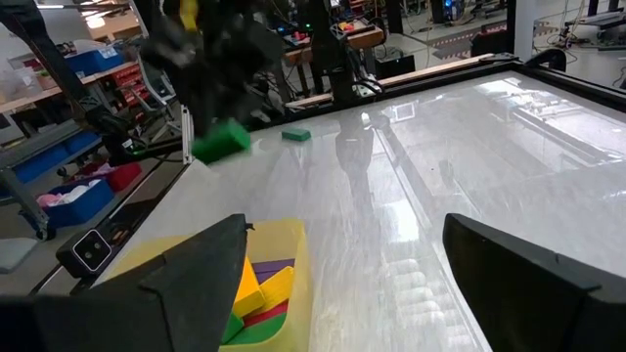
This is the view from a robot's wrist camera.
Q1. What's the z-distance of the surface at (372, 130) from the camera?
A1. 0.609 metres

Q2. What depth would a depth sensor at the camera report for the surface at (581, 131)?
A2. 0.428 metres

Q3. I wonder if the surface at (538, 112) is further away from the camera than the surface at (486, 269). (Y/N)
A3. Y

